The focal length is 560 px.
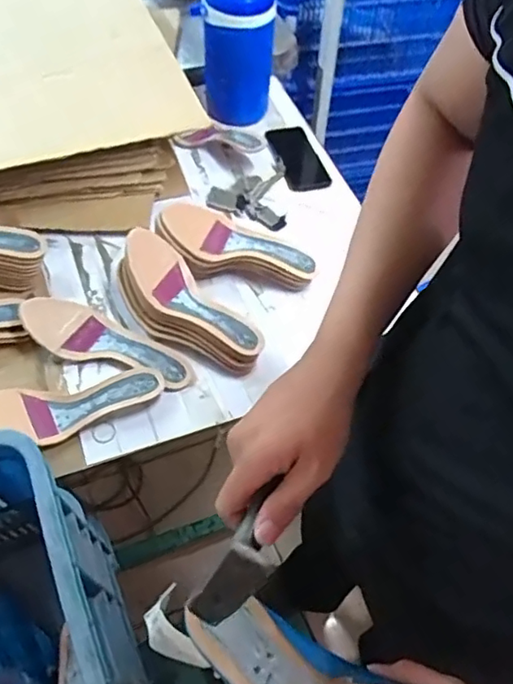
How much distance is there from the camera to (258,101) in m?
1.206

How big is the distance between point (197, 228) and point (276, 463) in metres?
0.560

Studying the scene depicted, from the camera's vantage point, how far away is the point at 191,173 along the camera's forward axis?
1086 millimetres

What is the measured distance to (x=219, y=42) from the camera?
3.512 ft

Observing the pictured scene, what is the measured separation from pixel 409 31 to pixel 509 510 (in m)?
1.547

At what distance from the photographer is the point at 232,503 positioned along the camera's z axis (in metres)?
0.389

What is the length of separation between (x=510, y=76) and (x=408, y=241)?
0.198 m

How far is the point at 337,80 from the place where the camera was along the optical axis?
1527 mm

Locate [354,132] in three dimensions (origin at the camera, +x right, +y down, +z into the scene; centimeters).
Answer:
(27.8, -58.7, 164.6)

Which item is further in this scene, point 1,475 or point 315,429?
point 1,475

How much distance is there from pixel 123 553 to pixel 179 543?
134 millimetres

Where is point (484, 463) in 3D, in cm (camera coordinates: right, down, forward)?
(13.2, 7.1, 31.7)

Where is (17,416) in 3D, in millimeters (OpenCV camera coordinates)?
(-310, 99, 741)

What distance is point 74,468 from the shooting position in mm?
726

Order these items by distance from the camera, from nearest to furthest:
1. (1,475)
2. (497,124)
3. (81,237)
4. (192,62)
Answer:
(497,124), (1,475), (81,237), (192,62)

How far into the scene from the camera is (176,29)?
1310 mm

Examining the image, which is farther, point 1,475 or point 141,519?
point 141,519

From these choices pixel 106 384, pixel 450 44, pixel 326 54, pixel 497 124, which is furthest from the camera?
pixel 326 54

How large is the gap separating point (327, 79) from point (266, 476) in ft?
4.247

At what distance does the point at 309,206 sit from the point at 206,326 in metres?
0.359

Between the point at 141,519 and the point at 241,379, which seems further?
the point at 141,519

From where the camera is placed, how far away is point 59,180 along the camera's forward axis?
0.941m

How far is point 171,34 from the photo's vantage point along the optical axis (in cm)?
130.8
